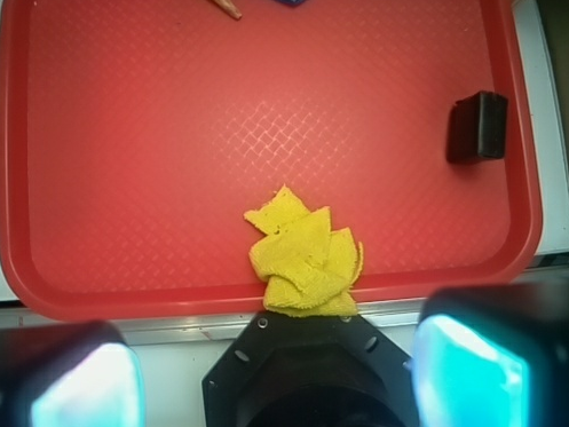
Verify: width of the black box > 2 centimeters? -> Yes.
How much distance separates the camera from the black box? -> Around 27.5 centimeters.
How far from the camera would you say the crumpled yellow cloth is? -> Around 25.8 centimeters.
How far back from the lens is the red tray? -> Around 30.1 centimeters.
